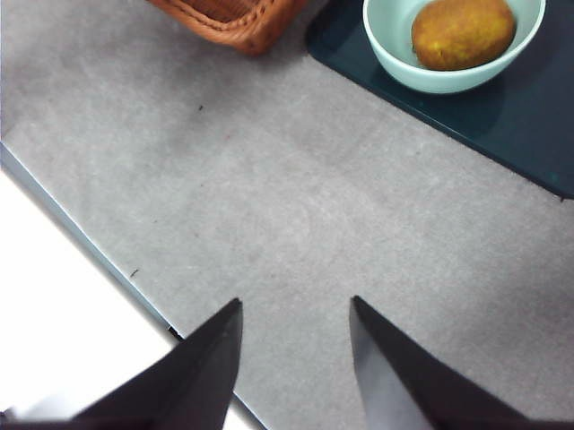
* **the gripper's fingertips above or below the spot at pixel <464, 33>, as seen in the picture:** Below.
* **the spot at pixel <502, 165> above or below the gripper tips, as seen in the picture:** Above.
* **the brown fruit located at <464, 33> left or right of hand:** Right.
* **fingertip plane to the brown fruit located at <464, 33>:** 20.5 centimetres.
